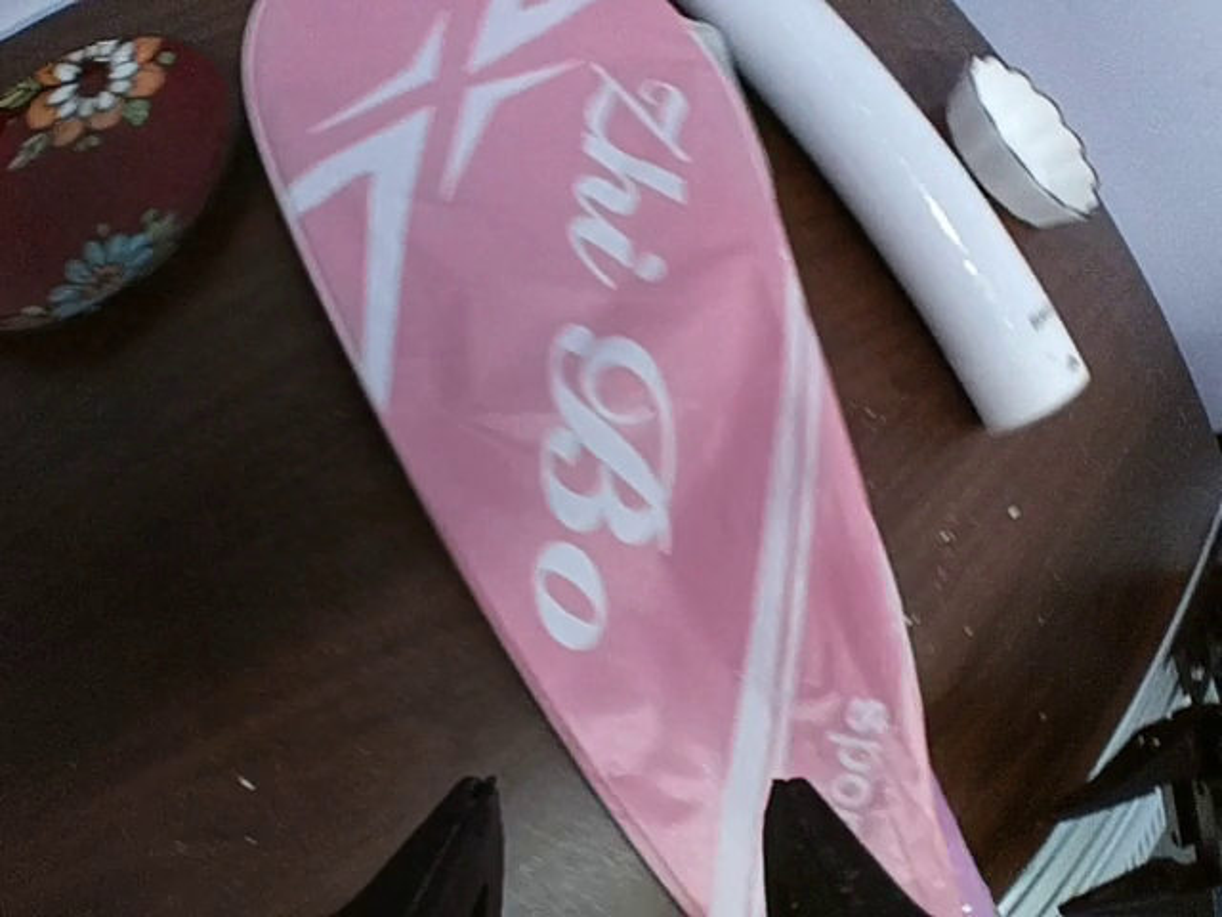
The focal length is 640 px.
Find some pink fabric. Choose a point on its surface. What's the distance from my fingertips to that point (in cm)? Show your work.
Where the fingertips would meet: at (634, 811), depth ≈ 9.3 cm
Pink fabric: at (524, 186), depth ≈ 23.0 cm
Ahead = object depth - fingertip depth = 23.0 - 9.3 = 13.7 cm
Right of the fingertips ≈ -4.1 cm
Down from the fingertips ≈ -16.6 cm
Total distance = sqrt(ahead^2 + right^2 + down^2) = sqrt(13.7^2 + (-4.1)^2 + (-16.6)^2) = 21.9 cm
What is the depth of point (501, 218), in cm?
22.3
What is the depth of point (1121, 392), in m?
0.38
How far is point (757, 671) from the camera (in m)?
0.21
